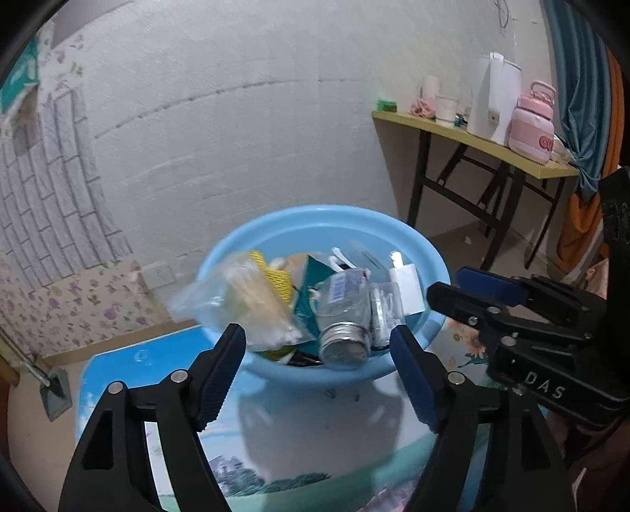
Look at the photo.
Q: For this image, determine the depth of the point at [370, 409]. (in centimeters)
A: 20.3 cm.
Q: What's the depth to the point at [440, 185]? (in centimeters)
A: 72.7 cm.
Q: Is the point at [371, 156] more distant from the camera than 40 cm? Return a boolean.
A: True
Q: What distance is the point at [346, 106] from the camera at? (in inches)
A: 25.7 in.
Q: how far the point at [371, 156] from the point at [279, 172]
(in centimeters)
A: 34.5 cm.
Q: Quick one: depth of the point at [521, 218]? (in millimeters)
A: 1249 mm.
